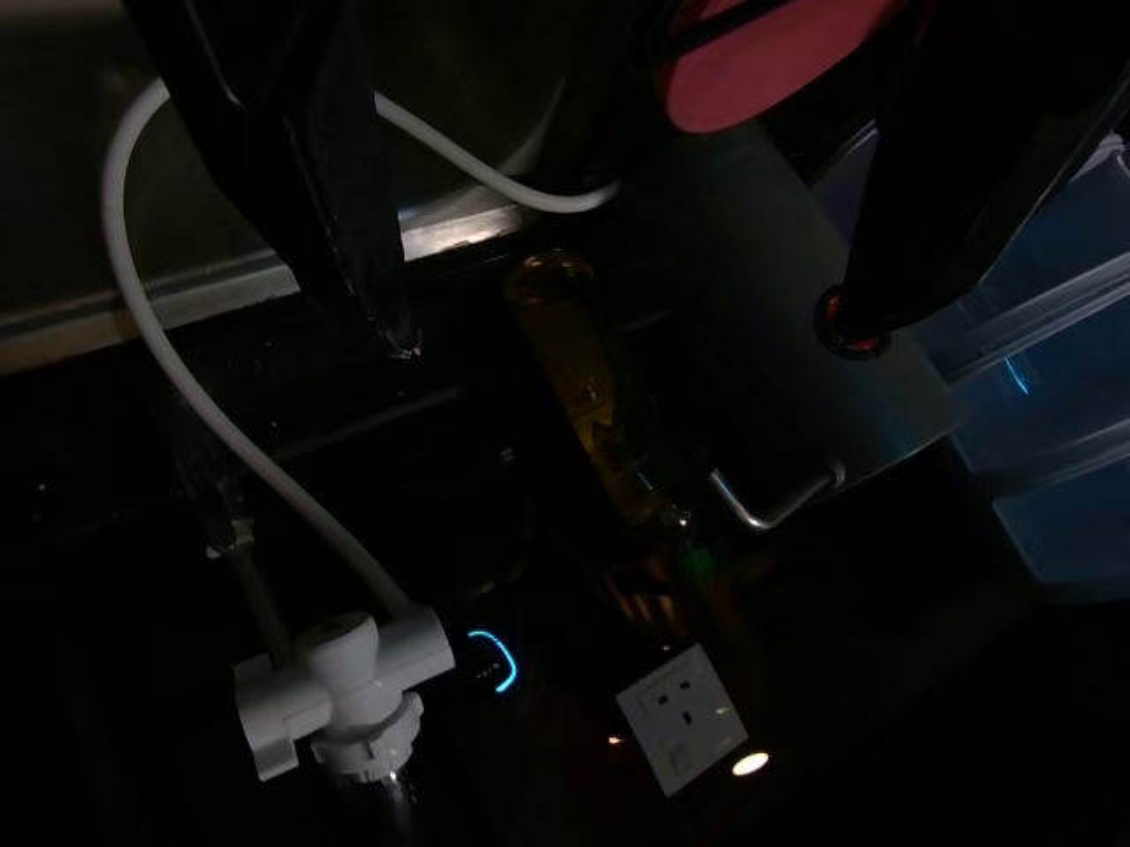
the wall socket, width
Report lengths in mm. Tell me briefly.
Best guess: 74 millimeters.
how far away is the wall socket from the camera in this shot
Report lengths in mm. Tell me briefly.
520 millimeters from the camera.
